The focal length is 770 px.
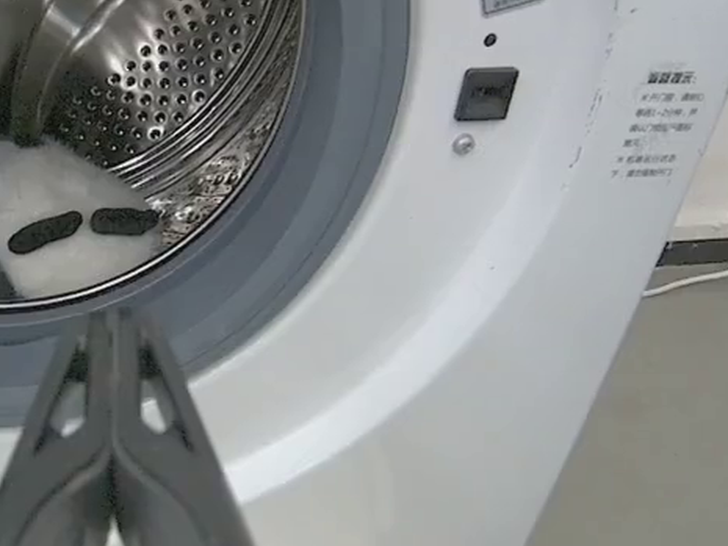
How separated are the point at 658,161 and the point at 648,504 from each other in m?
0.562

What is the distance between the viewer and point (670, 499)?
2.790 ft

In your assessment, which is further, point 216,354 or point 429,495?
point 429,495

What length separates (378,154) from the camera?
0.338 metres

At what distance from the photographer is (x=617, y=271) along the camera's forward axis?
39.4 cm

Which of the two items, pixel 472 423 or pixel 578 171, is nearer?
pixel 578 171

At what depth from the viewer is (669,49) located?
336 millimetres

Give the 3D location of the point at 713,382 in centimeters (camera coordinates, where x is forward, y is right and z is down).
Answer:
(102.2, 38.5, 12.8)

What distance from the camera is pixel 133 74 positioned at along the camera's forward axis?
2.169 feet

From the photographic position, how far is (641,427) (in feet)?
3.041

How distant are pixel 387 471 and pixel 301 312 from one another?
10.9 cm

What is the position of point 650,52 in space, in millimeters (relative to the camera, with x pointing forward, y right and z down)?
(334, 104, -84)

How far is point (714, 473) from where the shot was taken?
2.934 ft

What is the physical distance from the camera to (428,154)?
34.9 centimetres

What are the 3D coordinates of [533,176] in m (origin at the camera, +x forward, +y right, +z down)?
(0.366, 0.068, -0.041)

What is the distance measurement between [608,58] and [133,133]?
0.467 metres

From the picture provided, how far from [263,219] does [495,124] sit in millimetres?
106

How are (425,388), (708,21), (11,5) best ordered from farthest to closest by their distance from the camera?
(11,5), (425,388), (708,21)

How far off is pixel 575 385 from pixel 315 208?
0.176m

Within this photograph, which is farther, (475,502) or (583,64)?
(475,502)

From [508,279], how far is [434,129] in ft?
0.263

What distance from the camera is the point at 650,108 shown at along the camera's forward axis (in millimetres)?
349

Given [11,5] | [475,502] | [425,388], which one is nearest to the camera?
[425,388]
